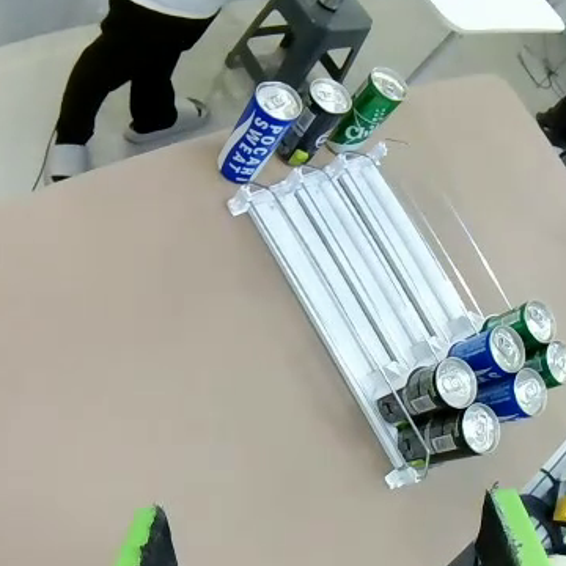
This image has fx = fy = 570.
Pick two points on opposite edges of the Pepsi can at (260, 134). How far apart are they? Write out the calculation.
Actual size ≈ 5.1 cm
Opposite edges: (238, 120), (278, 146)
Size in the image = √((278 - 238)² + (146 - 120)²) = 48 px
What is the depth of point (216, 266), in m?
0.615
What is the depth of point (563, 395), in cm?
79.8
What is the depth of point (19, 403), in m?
0.496
